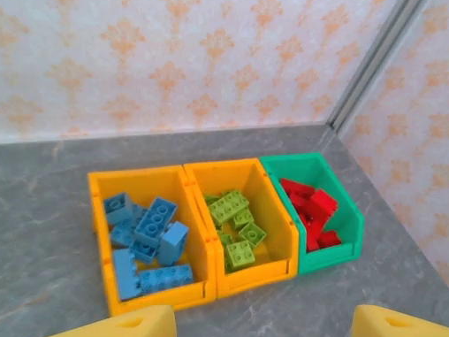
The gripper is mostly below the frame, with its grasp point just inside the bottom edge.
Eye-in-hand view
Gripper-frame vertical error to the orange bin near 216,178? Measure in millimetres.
For the arm to point straight at the orange bin near 216,178, its up/down shift in gripper coordinates is 133 millimetres down.

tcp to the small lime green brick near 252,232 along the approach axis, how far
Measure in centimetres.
36.5 centimetres.

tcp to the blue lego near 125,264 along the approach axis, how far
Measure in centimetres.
26.0 centimetres.

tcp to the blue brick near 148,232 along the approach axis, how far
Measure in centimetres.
29.7 centimetres.

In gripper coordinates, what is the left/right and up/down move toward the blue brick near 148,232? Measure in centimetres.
The alignment correction needed for the blue brick near 148,232 in the gripper's own frame is 14.3 centimetres to the left and 16.1 centimetres down.

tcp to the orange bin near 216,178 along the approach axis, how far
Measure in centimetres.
40.4 centimetres.

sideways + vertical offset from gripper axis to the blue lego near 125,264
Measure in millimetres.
The alignment correction needed for the blue lego near 125,264 in the gripper frame is 164 millimetres to the left and 183 millimetres down.

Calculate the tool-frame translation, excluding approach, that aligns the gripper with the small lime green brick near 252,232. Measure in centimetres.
Go 1.7 centimetres to the left and 20.2 centimetres down.

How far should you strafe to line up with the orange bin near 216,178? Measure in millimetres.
Approximately 70 millimetres to the left.

